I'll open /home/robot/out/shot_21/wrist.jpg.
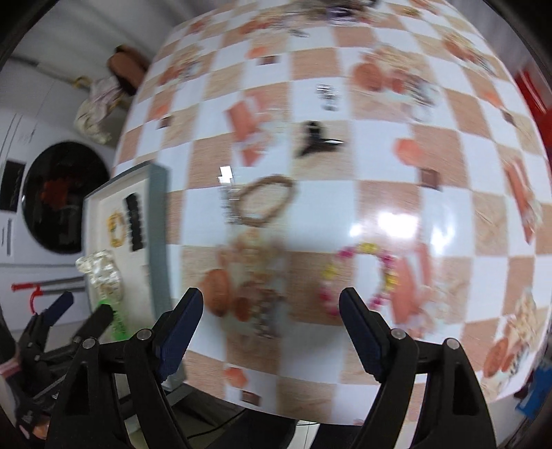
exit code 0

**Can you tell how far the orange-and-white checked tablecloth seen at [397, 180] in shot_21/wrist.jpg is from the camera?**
165 mm

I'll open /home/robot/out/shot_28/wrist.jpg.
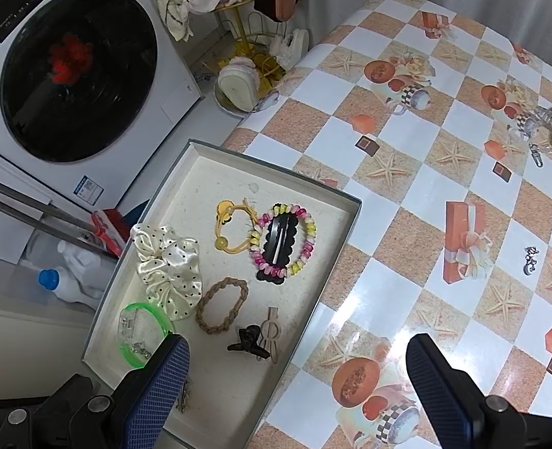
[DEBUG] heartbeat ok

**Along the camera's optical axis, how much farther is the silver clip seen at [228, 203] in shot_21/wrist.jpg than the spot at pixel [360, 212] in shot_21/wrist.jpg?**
42 mm

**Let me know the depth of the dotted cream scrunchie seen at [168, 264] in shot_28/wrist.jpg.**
298 mm

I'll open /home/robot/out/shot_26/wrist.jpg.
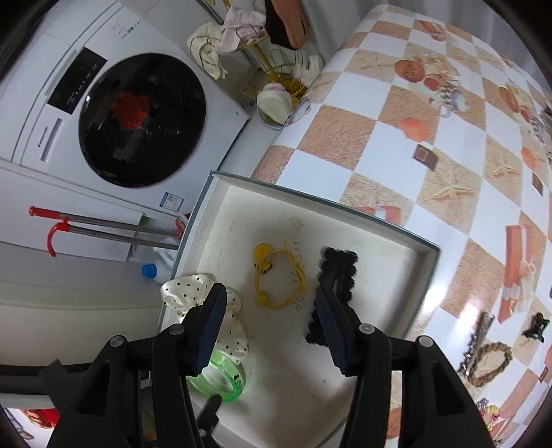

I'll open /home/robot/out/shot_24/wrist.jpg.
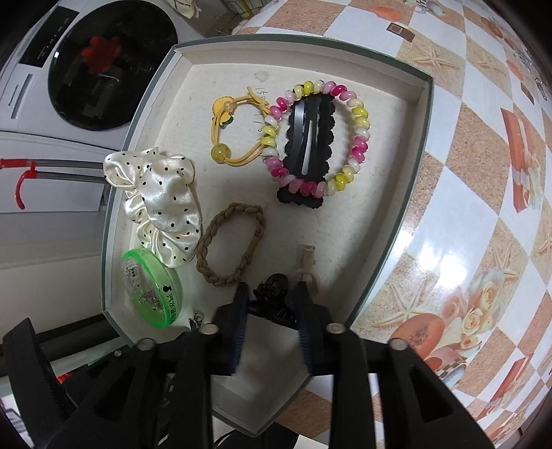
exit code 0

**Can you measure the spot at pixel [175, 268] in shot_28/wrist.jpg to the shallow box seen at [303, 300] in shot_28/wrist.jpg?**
130 mm

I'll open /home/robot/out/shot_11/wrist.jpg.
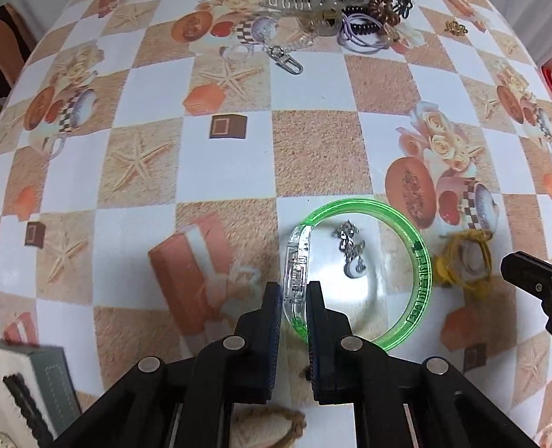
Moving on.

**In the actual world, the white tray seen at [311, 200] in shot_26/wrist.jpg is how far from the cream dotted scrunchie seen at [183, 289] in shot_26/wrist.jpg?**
136 mm

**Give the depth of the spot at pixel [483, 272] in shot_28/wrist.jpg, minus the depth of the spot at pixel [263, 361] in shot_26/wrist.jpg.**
108 mm

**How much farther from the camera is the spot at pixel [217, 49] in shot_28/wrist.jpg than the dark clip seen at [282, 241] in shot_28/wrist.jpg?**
955 mm

